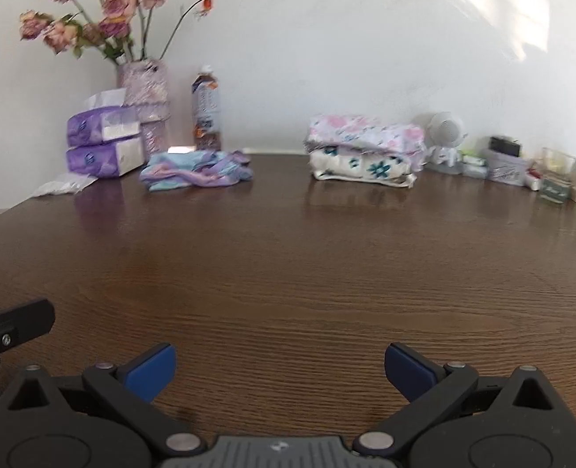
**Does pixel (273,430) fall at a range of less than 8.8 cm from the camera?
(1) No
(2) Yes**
1

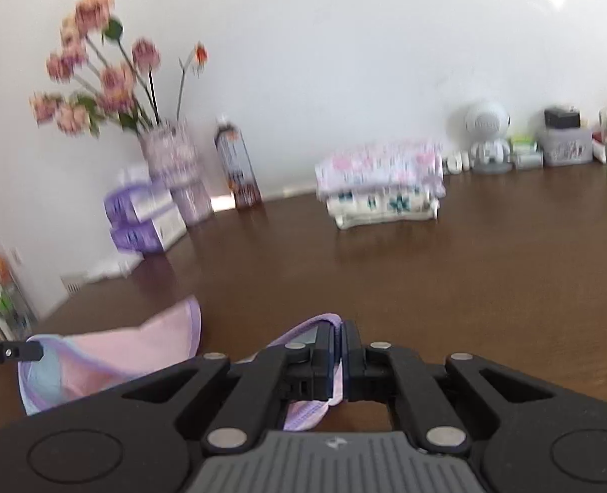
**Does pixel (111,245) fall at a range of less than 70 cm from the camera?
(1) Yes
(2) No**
2

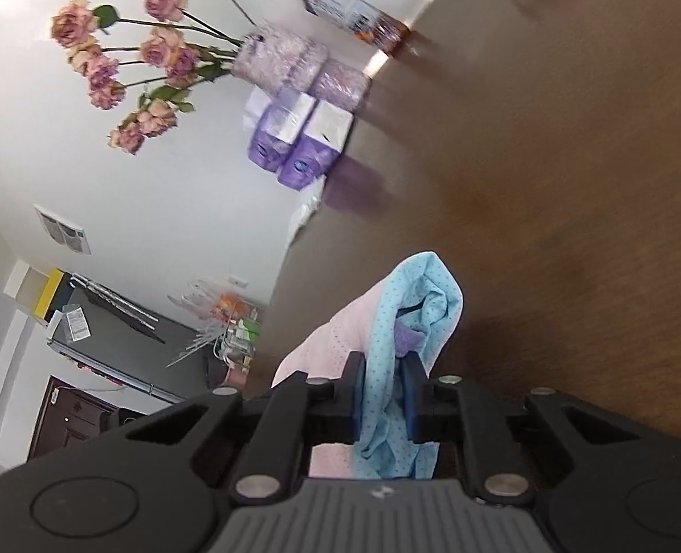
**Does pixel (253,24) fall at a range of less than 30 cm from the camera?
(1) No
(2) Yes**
1

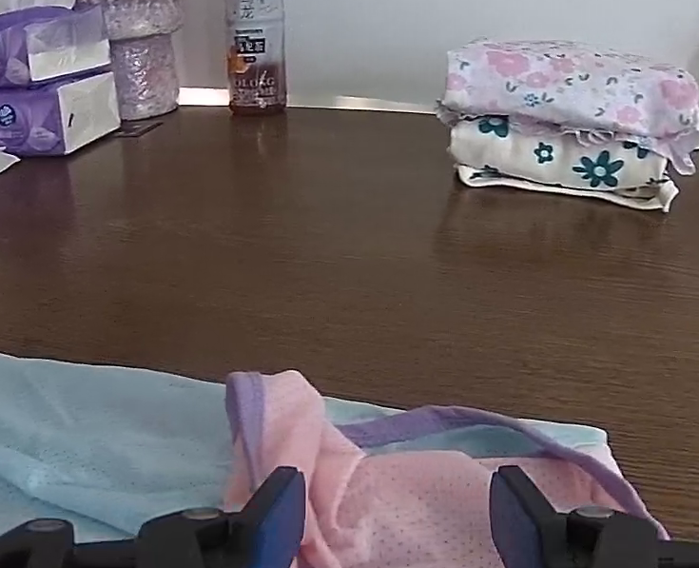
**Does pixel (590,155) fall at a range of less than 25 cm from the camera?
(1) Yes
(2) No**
2

